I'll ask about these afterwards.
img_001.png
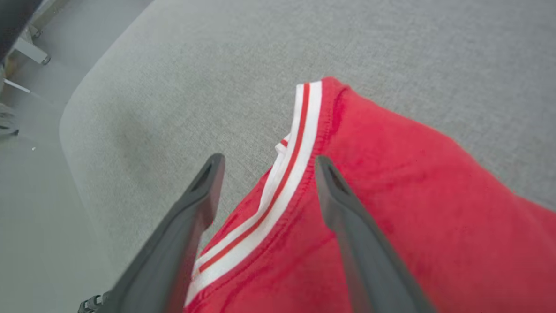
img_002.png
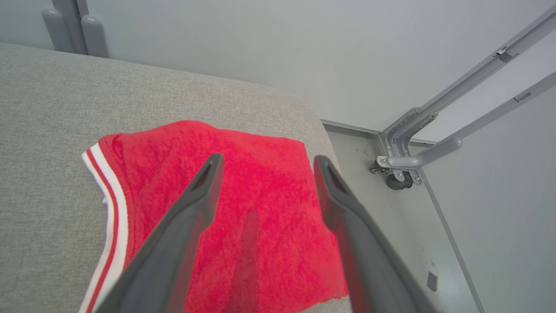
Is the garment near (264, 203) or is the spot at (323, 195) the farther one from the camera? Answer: Comparing the garment near (264, 203) with the spot at (323, 195), the object at greater depth is the garment near (264, 203).
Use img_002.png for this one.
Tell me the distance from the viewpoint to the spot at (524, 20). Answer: Relative to the camera, the spot at (524, 20) sits at a depth of 55.6 centimetres.
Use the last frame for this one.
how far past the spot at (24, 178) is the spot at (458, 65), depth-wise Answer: The difference in camera distance, the spot at (458, 65) minus the spot at (24, 178), is 50.2 centimetres.
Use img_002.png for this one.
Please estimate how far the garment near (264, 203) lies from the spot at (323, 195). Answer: The distance of the garment near (264, 203) from the spot at (323, 195) is about 11.9 centimetres.
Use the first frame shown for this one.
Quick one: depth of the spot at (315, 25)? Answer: The depth at the spot at (315, 25) is 21.8 centimetres.
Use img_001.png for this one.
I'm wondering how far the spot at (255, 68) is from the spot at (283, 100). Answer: The distance separating the spot at (283, 100) and the spot at (255, 68) is roughly 5.3 centimetres.
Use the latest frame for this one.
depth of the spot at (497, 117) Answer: The camera is separated from the spot at (497, 117) by 66.3 centimetres.
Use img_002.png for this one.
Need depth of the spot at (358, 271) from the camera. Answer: From the lens, the spot at (358, 271) is about 6.6 centimetres away.
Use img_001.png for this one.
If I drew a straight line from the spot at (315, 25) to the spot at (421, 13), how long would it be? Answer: The straight-line distance between the spot at (315, 25) and the spot at (421, 13) is 9.0 centimetres.
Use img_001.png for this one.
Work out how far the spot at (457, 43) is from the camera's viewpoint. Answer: Along the camera's viewing axis, the spot at (457, 43) is 16.6 centimetres out.
